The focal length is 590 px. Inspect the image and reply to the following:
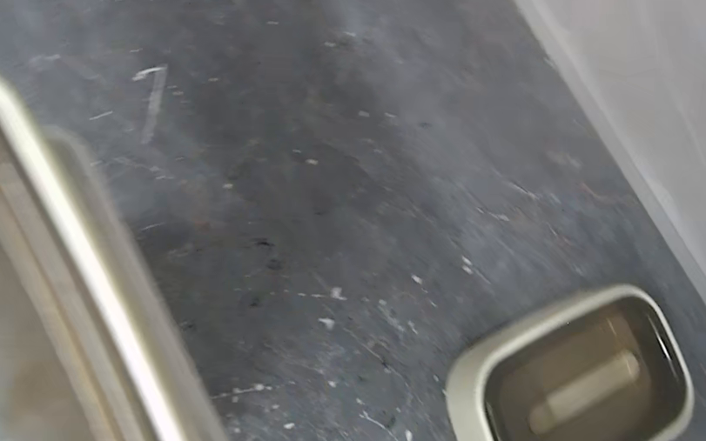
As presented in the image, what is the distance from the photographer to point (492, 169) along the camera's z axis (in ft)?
1.888

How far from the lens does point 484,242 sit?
559 millimetres

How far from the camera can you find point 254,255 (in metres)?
0.500

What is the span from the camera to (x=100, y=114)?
1.601ft

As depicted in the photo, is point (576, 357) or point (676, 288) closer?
point (576, 357)

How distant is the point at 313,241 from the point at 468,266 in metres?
0.148

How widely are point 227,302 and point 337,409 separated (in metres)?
0.121

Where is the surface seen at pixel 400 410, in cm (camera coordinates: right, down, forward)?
(4.0, 14.7, 51.1)

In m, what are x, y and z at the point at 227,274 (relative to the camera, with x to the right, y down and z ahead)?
(-0.103, 0.039, 0.493)

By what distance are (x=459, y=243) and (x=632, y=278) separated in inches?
7.63

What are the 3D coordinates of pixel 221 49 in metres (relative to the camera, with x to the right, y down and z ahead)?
(-0.119, -0.146, 0.524)

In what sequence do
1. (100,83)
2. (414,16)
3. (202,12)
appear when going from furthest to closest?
(414,16), (202,12), (100,83)

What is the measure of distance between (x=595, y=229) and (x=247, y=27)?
1.288 ft

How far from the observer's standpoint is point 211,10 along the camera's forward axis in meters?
0.529

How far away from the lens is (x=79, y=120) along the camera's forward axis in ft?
1.582

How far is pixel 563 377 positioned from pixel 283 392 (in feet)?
0.749

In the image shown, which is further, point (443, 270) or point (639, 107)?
point (639, 107)

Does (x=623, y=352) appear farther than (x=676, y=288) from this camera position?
No

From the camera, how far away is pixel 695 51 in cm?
50.8

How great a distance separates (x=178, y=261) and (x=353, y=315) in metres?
0.151

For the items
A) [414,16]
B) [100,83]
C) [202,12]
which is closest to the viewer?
[100,83]

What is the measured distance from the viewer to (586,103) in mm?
620

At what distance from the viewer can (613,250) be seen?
1.953 ft
